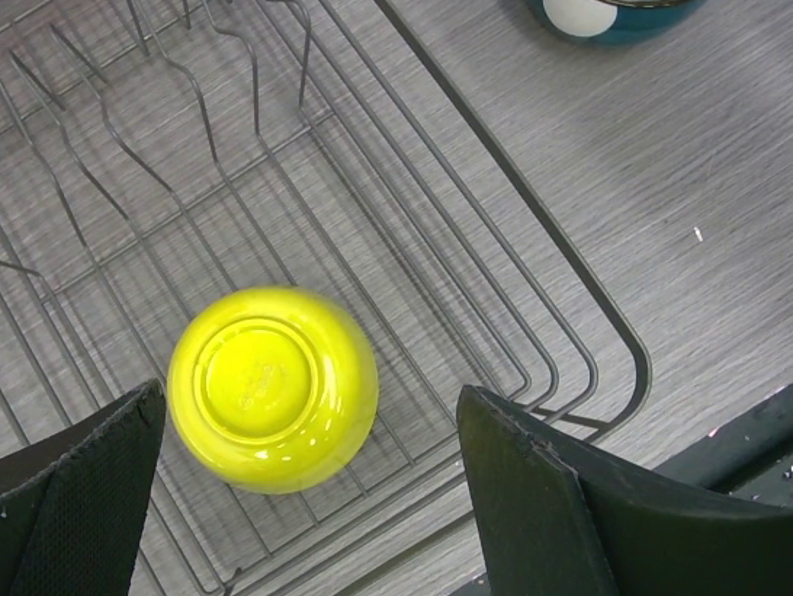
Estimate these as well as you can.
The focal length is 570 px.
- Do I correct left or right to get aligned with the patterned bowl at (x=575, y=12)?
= right
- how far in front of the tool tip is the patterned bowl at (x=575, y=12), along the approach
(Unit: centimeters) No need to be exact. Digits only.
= 24
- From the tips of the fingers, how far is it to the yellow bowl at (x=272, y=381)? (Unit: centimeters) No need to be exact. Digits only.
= 11
